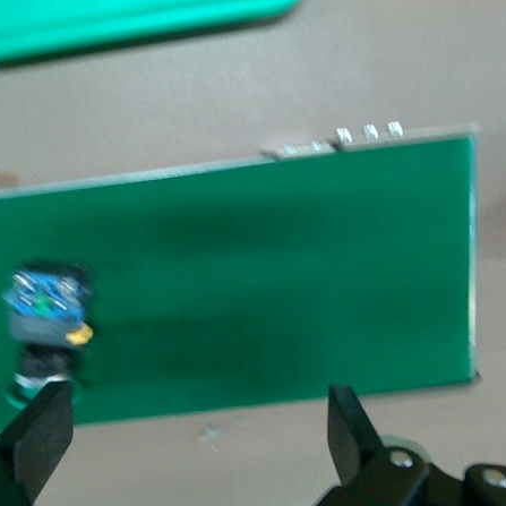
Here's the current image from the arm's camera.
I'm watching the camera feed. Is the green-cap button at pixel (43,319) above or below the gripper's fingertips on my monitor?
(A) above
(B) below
A
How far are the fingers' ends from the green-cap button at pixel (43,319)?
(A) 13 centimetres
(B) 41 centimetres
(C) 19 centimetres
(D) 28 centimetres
A
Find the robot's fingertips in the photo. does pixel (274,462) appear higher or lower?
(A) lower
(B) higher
A
